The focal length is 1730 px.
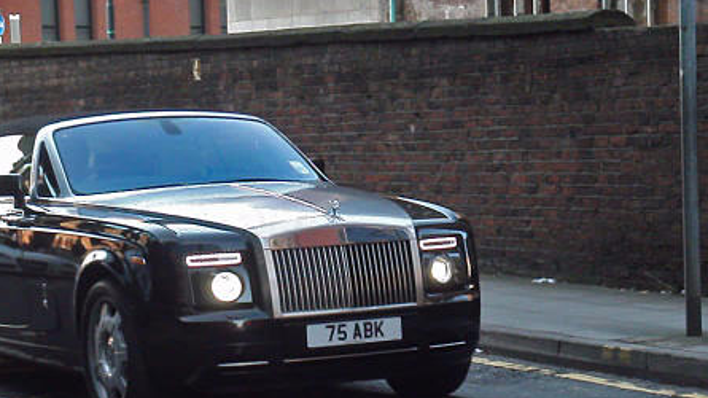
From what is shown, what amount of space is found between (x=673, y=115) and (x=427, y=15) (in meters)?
16.3

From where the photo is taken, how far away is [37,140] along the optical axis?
31.9 feet

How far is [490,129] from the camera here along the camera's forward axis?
50.9 ft

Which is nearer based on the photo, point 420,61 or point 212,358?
point 212,358

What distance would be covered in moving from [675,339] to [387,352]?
10.4 ft

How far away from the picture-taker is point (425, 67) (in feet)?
52.8

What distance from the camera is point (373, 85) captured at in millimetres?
16695

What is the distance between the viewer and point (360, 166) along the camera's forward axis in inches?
674

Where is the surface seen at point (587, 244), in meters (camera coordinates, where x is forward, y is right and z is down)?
(14.59, 1.98, 0.38)

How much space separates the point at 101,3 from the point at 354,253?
59.3 metres

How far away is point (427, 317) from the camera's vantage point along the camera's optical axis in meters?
8.45

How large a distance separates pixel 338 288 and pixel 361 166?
8.91 meters

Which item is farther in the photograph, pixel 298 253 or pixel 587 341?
pixel 587 341

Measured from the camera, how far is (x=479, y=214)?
15.7 metres

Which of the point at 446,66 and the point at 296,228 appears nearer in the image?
the point at 296,228

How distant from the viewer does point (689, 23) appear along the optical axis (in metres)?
10.8

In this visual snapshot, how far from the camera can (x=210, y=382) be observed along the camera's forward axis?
8.08 metres

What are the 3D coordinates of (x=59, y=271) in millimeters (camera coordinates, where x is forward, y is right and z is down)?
(8885, -1518, 373)

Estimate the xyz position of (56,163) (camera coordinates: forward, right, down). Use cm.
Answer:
(950, -164, -20)

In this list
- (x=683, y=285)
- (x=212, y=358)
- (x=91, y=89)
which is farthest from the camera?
(x=91, y=89)

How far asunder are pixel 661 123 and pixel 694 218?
3018 mm

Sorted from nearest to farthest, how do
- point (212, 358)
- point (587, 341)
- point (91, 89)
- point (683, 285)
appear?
point (212, 358), point (587, 341), point (683, 285), point (91, 89)

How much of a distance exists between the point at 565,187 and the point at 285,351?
7048 millimetres
